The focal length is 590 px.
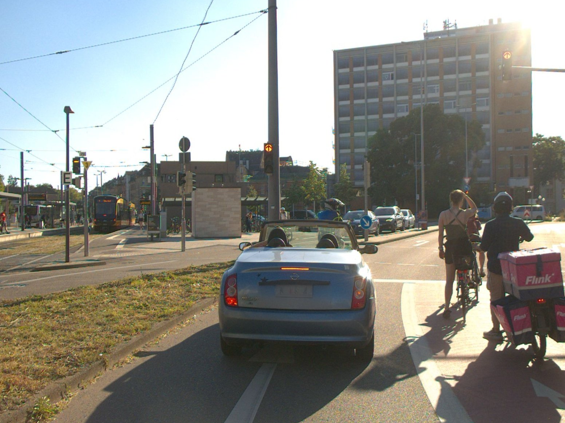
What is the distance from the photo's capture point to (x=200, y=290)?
33.9 feet

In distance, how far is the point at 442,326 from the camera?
26.1 feet

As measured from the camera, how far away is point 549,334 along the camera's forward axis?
609cm

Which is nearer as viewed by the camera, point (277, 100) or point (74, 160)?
point (277, 100)

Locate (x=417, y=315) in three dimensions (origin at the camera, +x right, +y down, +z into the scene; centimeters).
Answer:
(201, 149, 877)

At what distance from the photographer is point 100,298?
921 cm

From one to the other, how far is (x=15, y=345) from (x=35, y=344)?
0.63 feet

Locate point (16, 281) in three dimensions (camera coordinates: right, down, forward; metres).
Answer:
(-6.36, 1.59, 14.16)

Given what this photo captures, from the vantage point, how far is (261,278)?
585cm

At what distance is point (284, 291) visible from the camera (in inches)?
229

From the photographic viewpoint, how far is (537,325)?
625 cm

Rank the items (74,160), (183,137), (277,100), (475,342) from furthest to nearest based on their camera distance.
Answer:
(183,137) → (74,160) → (277,100) → (475,342)

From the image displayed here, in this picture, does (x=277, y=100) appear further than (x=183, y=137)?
No

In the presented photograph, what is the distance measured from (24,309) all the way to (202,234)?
2611cm

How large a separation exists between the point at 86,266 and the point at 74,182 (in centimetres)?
249

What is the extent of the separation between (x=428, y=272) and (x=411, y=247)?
900 cm

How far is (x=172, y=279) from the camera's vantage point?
38.2ft

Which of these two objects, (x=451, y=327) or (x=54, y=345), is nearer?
(x=54, y=345)

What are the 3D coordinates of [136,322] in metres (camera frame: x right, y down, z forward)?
(-1.82, 1.33, 7.35)

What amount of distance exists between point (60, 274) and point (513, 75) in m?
13.5

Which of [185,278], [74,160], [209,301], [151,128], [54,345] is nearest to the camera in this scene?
[54,345]

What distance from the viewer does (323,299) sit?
18.8 feet

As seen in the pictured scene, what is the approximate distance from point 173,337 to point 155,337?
0.26m
